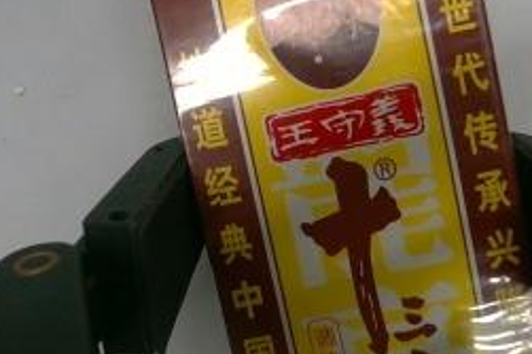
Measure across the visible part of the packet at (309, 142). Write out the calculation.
Real size ≈ 5.2 cm
Edge pixels: (192, 165), (500, 106)
Apparent size = √((500 − 192)² + (165 − 106)²) = 314 px
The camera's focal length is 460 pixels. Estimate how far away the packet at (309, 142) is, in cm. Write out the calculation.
Distance from the camera = focal length × real size ÷ apparent size = 460 × 5.2 ÷ 314 = 7.6 cm
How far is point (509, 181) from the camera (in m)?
0.074
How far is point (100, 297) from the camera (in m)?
0.063
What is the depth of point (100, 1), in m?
0.106
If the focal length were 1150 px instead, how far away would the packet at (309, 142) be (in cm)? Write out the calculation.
Distance from the camera = focal length × real size ÷ apparent size = 1150 × 5.2 ÷ 314 = 19.0 cm
